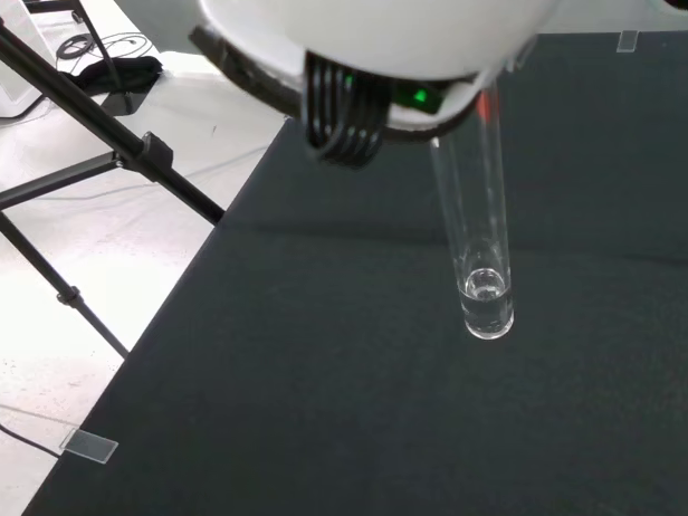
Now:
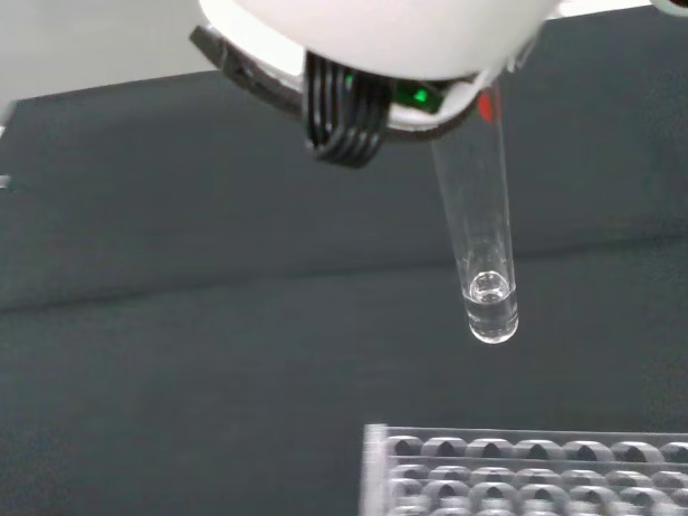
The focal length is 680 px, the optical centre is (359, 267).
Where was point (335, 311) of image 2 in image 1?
[655, 298]
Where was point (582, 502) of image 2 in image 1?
out of view
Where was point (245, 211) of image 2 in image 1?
[557, 177]
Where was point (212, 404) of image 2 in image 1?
[513, 362]
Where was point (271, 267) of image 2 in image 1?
[583, 239]
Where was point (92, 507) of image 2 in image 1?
[389, 428]
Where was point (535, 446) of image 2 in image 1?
out of view
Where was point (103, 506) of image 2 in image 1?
[400, 430]
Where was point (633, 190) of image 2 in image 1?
out of view
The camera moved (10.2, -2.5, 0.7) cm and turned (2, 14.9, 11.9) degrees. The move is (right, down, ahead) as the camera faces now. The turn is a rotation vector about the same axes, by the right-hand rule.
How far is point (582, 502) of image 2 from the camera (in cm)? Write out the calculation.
Match in image 1: out of view, so can't triangulate
Depth by eye ≈ 40.8 cm
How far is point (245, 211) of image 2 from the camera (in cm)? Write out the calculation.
Match in image 1: (557, 177)
Lens distortion: small
Without the rotation = (557, 177) rotated by (-2, -14.9, -11.9) degrees = (356, 184)
Parallax in x = 356 - 245 = 111 px
Pixels from centre = 356 - 359 = -3 px
Depth = (focal length × move right - pixels from centre × move ahead) / parallax = (680 × 10.2 - (-3) × 0.7) / 111 = (6936 - (-2.1)) / 111 = 6938.1 / 111 = 62.5 cm
